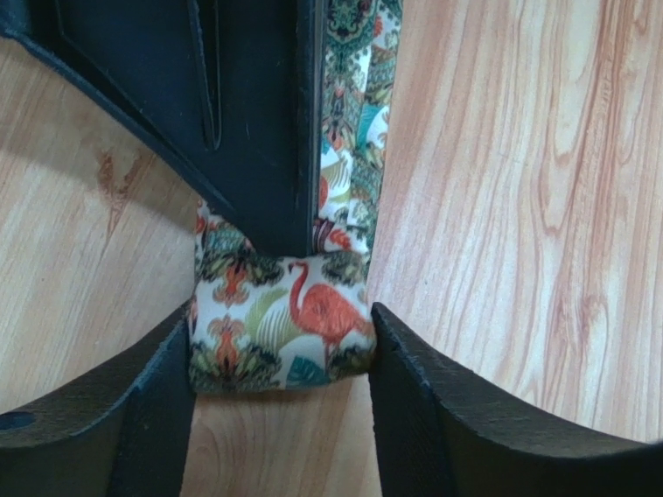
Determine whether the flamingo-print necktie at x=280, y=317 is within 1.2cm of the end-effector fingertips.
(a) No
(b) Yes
a
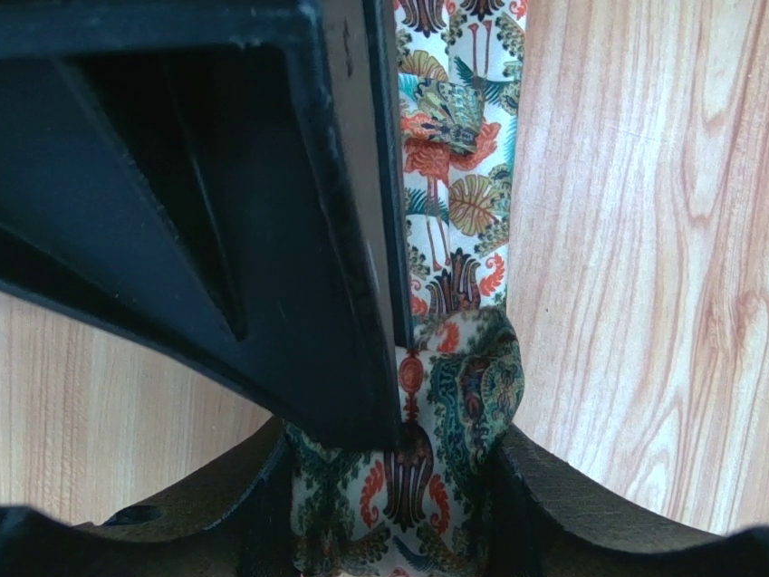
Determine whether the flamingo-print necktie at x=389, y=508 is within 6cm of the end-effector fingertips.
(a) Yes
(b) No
a
